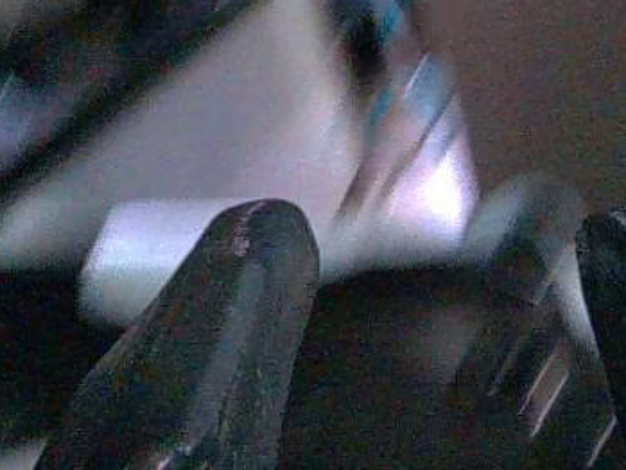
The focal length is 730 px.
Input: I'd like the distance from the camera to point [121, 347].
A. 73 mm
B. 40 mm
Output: A. 73 mm
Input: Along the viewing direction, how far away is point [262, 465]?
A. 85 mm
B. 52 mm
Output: A. 85 mm
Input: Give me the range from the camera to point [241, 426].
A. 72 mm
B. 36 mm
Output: A. 72 mm
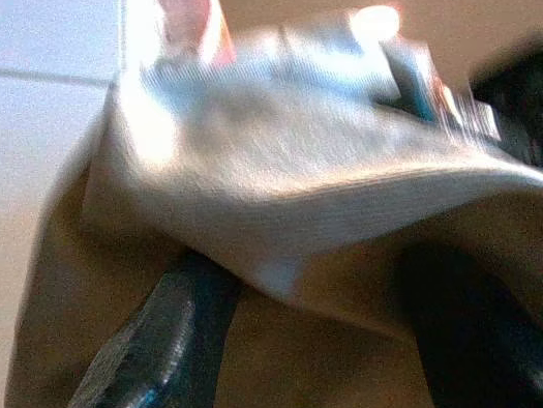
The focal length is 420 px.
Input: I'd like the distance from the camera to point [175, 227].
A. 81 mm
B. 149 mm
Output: A. 81 mm
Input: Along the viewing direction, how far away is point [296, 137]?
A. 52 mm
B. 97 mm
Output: B. 97 mm
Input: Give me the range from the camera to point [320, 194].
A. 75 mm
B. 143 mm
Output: A. 75 mm
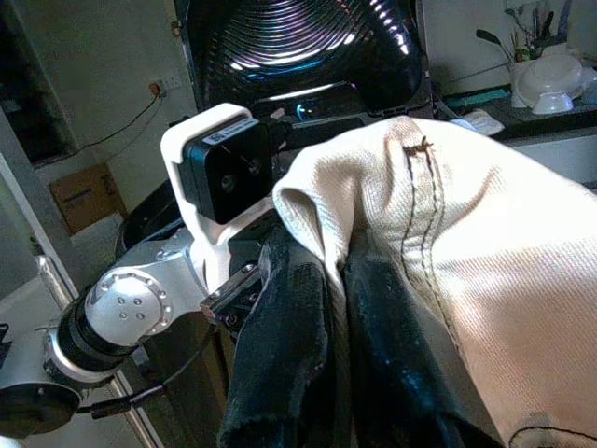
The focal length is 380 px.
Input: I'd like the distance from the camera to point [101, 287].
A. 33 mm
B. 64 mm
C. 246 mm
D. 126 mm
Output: C. 246 mm
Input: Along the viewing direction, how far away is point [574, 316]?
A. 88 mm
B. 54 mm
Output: A. 88 mm
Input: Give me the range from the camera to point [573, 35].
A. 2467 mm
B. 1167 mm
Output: B. 1167 mm
